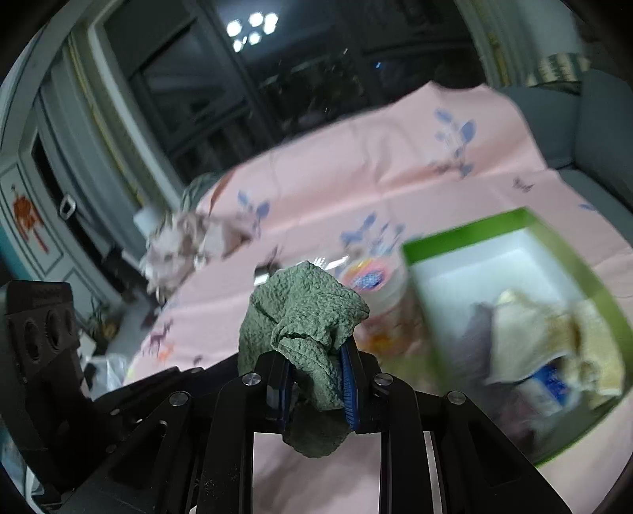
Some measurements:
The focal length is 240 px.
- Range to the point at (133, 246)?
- About 138.2 centimeters from the camera.
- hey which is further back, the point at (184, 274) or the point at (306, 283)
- Looks like the point at (184, 274).
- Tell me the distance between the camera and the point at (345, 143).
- Estimated at 56.2 centimeters.
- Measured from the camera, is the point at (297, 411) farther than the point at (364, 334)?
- No.
